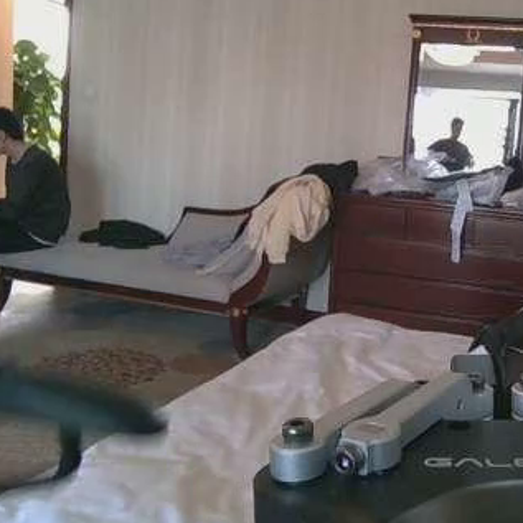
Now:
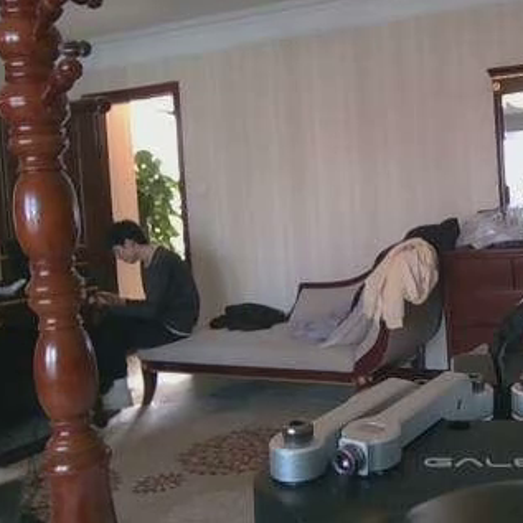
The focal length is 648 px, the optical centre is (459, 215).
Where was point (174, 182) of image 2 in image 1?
[58, 80]
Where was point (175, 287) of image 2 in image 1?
[44, 192]
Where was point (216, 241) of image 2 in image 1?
[99, 150]
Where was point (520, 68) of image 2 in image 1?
[443, 19]
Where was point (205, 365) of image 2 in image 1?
[68, 278]
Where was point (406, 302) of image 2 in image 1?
[292, 239]
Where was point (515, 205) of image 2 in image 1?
[419, 157]
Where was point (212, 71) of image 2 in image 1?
out of view
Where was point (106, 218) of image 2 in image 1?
out of view
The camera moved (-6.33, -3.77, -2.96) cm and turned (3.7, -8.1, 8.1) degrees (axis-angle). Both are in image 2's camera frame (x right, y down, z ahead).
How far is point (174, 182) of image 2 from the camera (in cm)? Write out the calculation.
Match in image 1: (58, 80)
Lens distortion: too large to triangulate
Estimated depth ≈ 495.0 cm
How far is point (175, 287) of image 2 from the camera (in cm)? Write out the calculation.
Match in image 1: (44, 192)
Lens distortion: too large to triangulate
Estimated depth ≈ 395.6 cm
